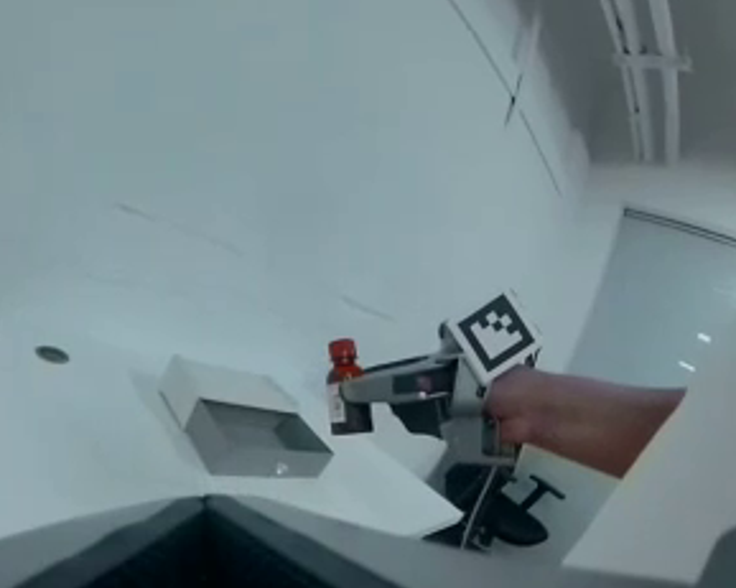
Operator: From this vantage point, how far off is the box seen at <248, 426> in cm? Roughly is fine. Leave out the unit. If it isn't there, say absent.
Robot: 66
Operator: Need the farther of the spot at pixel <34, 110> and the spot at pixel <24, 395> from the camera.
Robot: spot at pixel <34, 110>
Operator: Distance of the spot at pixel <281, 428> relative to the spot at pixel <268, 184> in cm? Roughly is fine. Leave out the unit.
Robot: 54
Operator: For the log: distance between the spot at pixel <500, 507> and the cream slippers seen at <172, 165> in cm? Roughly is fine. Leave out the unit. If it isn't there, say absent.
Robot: absent
